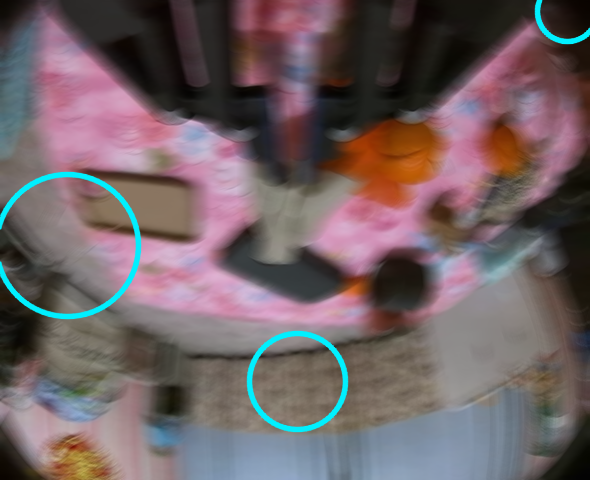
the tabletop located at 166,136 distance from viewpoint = 0.14 metres
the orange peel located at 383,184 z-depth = 0.17 metres
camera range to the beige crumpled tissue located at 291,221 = 0.14 metres
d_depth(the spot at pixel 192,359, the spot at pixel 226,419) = 0.57 metres
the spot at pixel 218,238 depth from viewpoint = 0.23 metres
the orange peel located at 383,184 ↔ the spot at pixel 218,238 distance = 0.17 metres
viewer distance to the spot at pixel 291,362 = 2.19 metres
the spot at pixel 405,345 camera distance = 1.85 metres
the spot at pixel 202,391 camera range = 2.12 metres
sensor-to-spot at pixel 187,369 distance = 2.25 metres
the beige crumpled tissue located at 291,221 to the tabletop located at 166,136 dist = 0.12 metres
